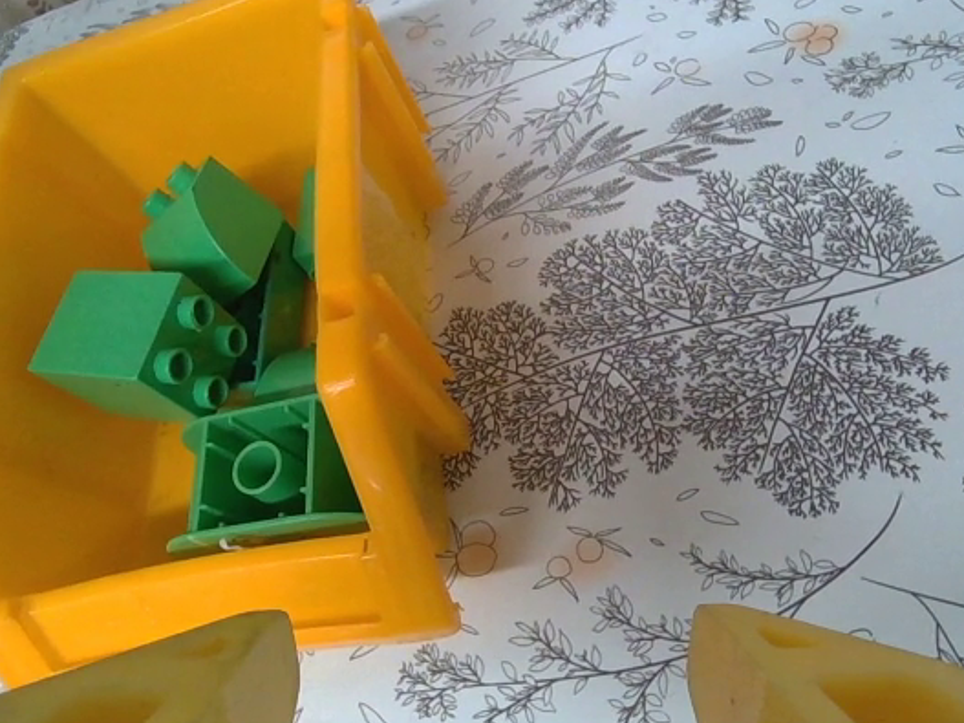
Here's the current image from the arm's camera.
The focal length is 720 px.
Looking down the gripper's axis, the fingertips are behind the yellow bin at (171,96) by 16.9cm.
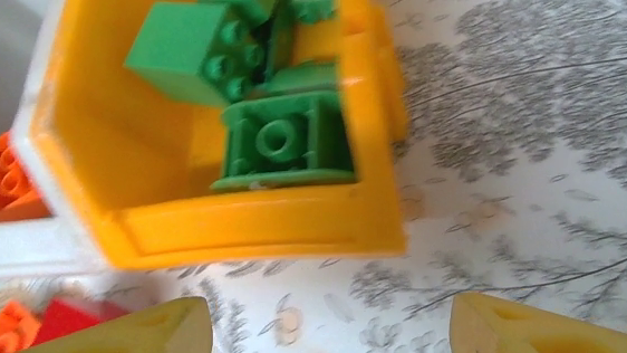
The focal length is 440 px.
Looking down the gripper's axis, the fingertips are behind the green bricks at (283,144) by 8.0cm.
